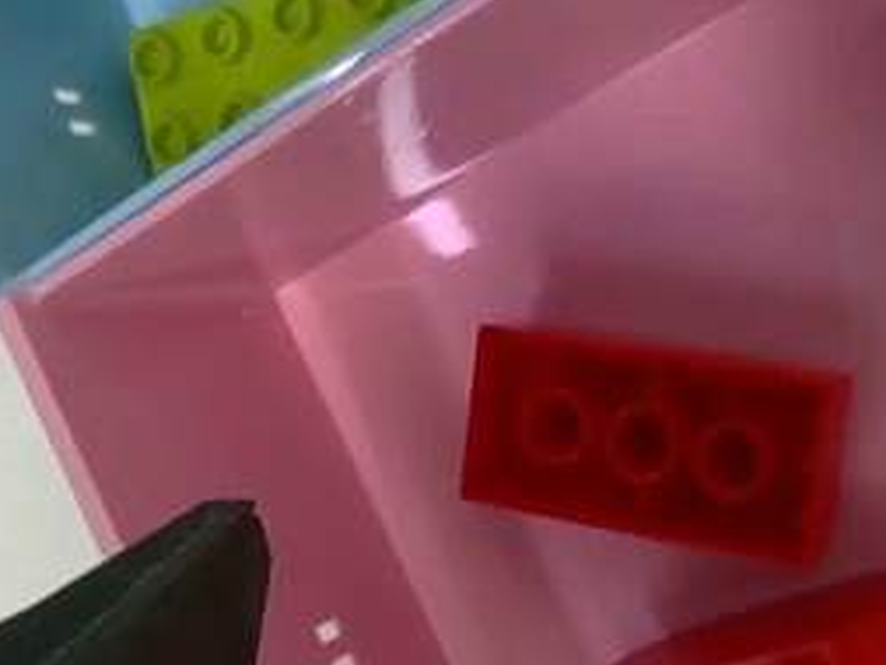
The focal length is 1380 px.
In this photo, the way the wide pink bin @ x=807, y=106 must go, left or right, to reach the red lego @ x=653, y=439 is left.
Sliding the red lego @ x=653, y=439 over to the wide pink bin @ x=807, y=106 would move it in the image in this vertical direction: up.
